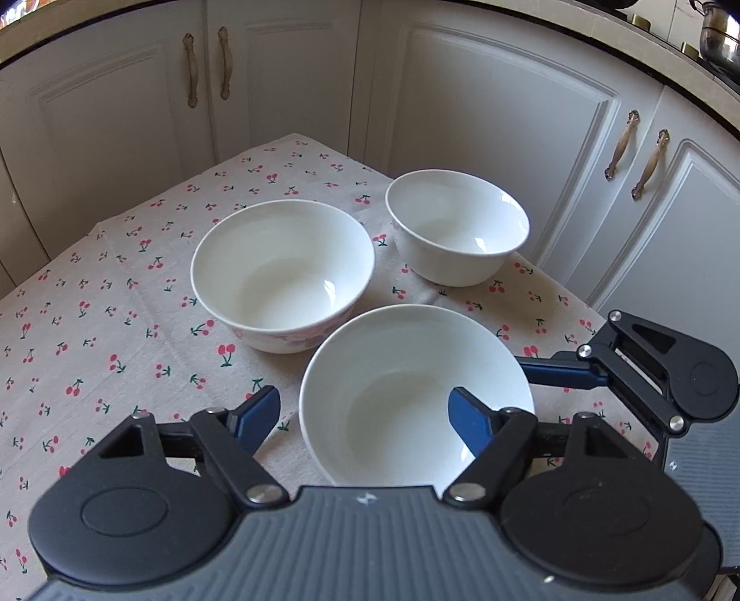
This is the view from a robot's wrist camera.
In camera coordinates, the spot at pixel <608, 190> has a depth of 47 cm.
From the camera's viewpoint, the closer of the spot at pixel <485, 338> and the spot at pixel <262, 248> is the spot at pixel <485, 338>.
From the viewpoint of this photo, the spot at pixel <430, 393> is 17 cm away.
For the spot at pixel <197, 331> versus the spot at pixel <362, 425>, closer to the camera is the spot at pixel <362, 425>.
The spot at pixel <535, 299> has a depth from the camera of 26 cm.
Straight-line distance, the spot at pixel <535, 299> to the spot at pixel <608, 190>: 41 cm.
